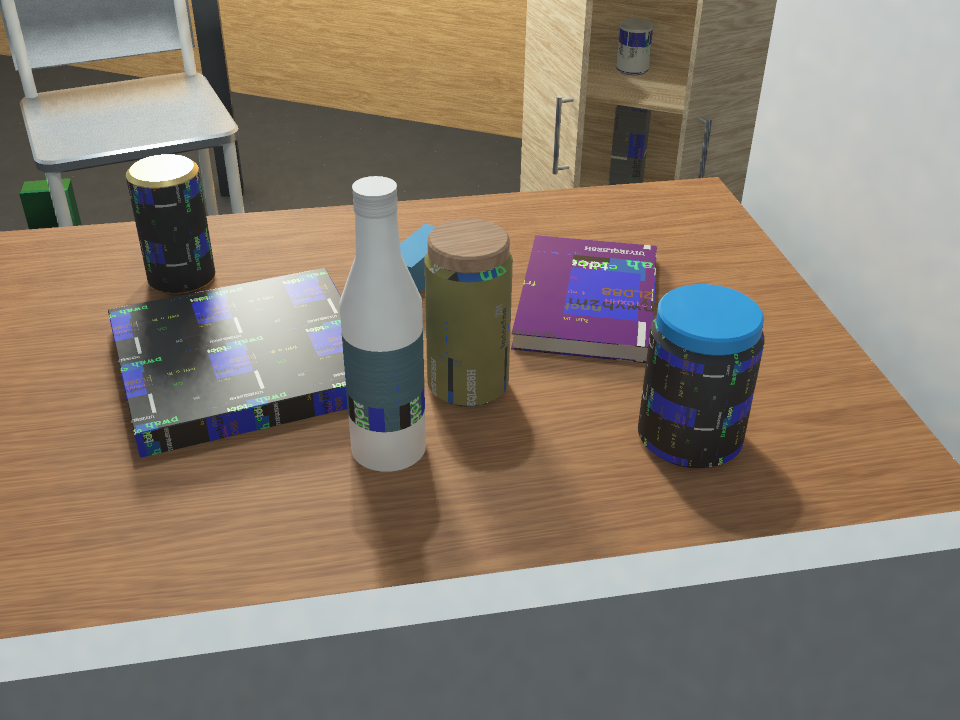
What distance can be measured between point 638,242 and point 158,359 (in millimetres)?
513

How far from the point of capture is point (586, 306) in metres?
0.974

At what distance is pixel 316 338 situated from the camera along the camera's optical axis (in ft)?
2.999

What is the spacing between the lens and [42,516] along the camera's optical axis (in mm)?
768

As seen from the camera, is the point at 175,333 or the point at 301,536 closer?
the point at 301,536

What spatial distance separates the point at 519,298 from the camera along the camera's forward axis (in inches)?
40.06

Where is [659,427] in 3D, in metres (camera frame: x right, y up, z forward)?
(0.139, -0.052, 0.805)

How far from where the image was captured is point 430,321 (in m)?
0.842

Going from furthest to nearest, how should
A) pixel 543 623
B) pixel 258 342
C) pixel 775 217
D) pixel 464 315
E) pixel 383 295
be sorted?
pixel 775 217, pixel 258 342, pixel 464 315, pixel 383 295, pixel 543 623

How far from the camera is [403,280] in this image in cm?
73.1

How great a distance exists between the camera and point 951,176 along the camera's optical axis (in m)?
0.865

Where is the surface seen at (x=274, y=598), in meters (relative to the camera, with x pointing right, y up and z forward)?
(-0.140, -0.162, 0.707)

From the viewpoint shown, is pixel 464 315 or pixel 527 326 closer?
pixel 464 315

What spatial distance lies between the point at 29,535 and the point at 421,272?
432mm

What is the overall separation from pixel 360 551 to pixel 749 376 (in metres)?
0.313

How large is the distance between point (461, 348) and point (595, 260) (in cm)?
26.1

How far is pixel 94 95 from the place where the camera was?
8.174 ft

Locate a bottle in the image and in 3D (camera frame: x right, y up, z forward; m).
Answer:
(382, 337), at (-0.069, 0.016, 0.737)
